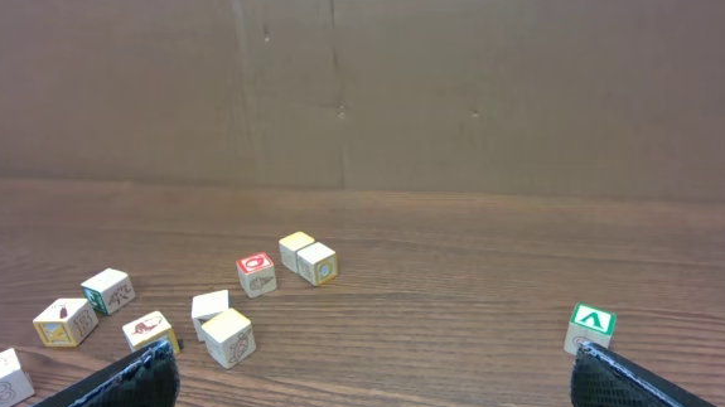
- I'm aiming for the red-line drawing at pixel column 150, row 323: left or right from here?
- Left.
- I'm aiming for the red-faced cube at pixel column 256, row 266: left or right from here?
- Left.
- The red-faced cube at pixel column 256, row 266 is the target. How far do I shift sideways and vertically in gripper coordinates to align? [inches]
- Left: 4.6 in, down: 5.7 in.
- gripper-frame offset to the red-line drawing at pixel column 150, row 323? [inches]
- Left: 7.3 in, down: 6.0 in, forward: 7.8 in.
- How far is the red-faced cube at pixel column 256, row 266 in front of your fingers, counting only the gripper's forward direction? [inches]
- 10.9 in.
